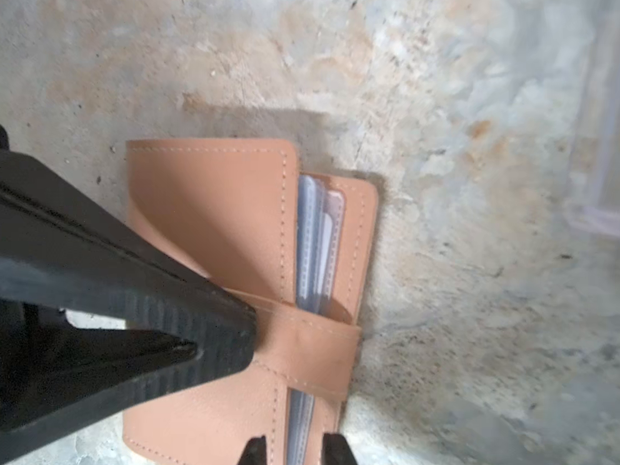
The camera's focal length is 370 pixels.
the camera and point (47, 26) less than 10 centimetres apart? nope
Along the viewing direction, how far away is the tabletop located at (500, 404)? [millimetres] 106 millimetres
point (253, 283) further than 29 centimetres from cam nope
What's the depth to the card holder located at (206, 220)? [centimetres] 13 centimetres
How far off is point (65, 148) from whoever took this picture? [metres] 0.16 metres
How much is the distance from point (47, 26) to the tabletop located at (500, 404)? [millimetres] 216 millimetres
